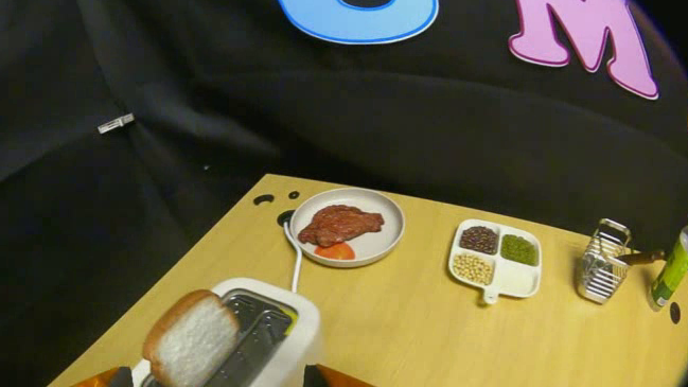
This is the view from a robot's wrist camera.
Input: Find the distance between the toaster near (x=228, y=385) and the camera. (Unit: mm) A rough figure will do.
Output: About 218 millimetres.
Input: Give me the range from the camera to the spot at pixel (x=271, y=88). (Unit: mm) A rough figure will do.
Output: About 709 millimetres.
Input: Let me check the distance from the toaster near (x=228, y=385) to the spot at pixel (x=441, y=367). (Unit: mm) A rough figure will do.
Output: About 289 millimetres.
